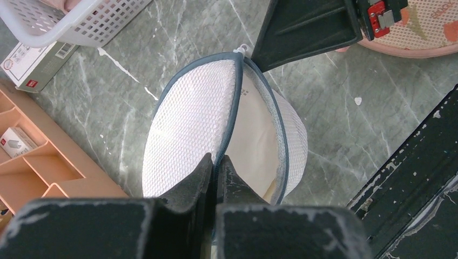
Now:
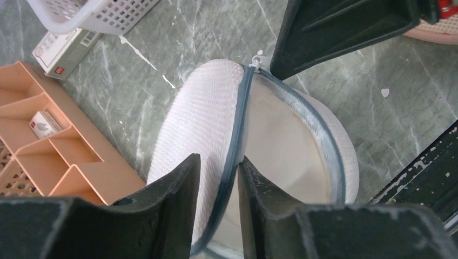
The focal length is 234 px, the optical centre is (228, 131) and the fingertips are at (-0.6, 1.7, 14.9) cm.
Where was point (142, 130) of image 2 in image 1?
[125, 144]
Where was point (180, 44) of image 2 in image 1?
[162, 56]
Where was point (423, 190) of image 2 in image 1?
[395, 189]
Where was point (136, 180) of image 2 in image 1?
[121, 195]
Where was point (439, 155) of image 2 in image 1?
[406, 156]
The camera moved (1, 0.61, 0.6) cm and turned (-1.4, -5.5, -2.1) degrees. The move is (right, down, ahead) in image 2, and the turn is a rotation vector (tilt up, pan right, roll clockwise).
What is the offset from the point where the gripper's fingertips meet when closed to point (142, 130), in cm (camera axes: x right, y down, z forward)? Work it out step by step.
Match in image 1: (125, 144)
Lens distortion: small
With the camera's turn undone = (125, 144) rotated by (1.4, 5.5, 2.1) degrees = (151, 135)
Disparity in x = 151 - 142 = 9 px, too small to triangulate
Depth ≈ 35.7 cm
Right of the camera ≈ -13.2 cm
Down from the camera ≈ 0.0 cm
Offset = (right, down, depth) - fingertips = (-13.2, 0.0, 35.7) - (-0.6, 1.7, 14.9) = (-12.6, -1.7, 20.8) cm
Would closing now pinch that exact spot? no
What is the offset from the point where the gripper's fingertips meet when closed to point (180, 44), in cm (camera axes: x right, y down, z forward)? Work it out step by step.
Match in image 1: (162, 56)
Lens distortion: small
With the camera's turn undone = (162, 56) rotated by (1.4, 5.5, 2.1) degrees = (188, 49)
Disparity in x = 188 - 180 = 8 px, too small to triangulate
Depth ≈ 34.8 cm
Right of the camera = (x - centre x) · depth / focal length = (180 - 228) · 34.8 / 234 = -7.1 cm
Down from the camera = (y - centre y) · depth / focal length = (44 - 131) · 34.8 / 234 = -12.9 cm
Offset = (right, down, depth) - fingertips = (-7.1, -12.9, 34.8) - (-0.6, 1.7, 14.9) = (-6.5, -14.6, 19.9) cm
Would closing now pinch that exact spot? no
